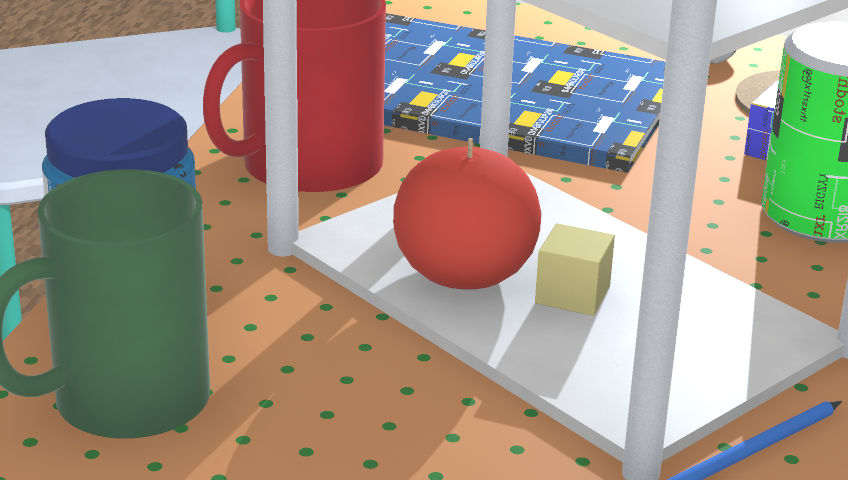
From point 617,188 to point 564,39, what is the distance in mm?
235

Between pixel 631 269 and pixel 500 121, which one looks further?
pixel 500 121

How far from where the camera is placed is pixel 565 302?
0.875 metres

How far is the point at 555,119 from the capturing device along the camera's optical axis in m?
1.074

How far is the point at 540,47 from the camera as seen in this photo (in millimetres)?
1178

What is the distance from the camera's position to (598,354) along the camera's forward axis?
2.759 ft

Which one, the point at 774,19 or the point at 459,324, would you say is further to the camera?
the point at 459,324

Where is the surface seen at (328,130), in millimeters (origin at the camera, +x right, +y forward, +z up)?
(-56, 983, 64)

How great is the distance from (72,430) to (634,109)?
464mm

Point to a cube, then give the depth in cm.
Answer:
[574, 269], 86.4 cm

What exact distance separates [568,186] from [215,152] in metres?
0.221

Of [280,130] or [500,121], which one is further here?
[500,121]

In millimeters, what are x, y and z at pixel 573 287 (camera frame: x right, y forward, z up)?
(78, 869, -25)

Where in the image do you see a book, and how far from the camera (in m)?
(547, 93), 1.109 m

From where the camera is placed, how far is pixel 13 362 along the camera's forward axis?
0.834 meters

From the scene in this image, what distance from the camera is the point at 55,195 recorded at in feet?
2.536

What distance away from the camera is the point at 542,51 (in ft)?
3.843

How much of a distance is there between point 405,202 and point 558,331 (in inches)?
4.07

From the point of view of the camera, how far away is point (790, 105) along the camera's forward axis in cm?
94.1
